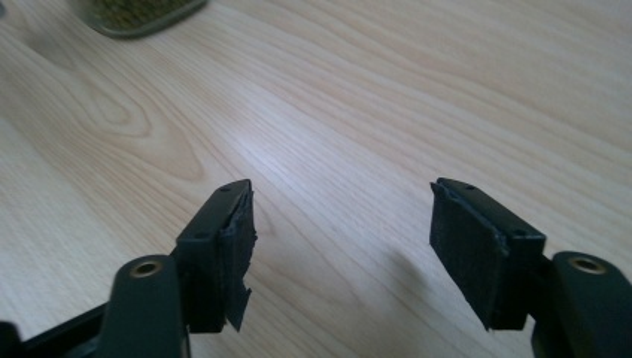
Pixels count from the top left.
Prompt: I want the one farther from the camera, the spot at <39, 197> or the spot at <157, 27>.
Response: the spot at <157, 27>

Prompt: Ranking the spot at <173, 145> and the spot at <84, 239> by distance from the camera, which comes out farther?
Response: the spot at <173, 145>

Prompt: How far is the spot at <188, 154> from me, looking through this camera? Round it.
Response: about 14 centimeters

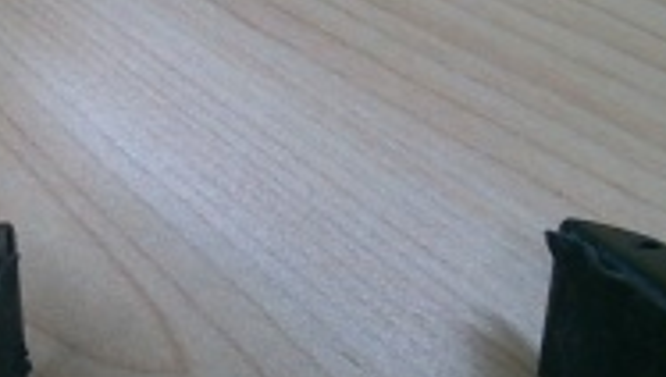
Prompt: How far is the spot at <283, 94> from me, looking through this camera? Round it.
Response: about 13 centimeters

